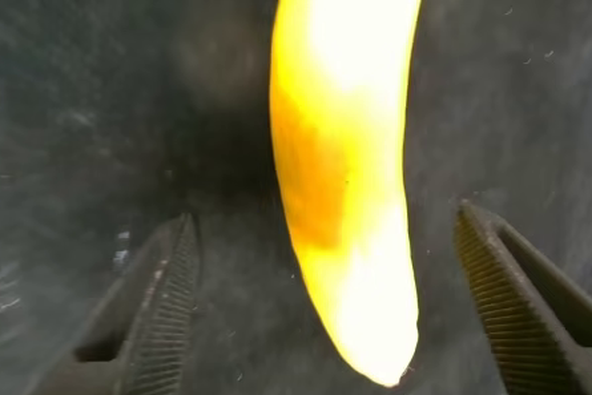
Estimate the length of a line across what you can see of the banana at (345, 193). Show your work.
Physical span ≈ 3.5 cm
Endpoints: (280, 193), (403, 193)
Span in the image = 403 - 280 = 123 px
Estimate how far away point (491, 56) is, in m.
0.17
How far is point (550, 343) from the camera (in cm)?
7.4
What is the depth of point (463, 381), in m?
0.24
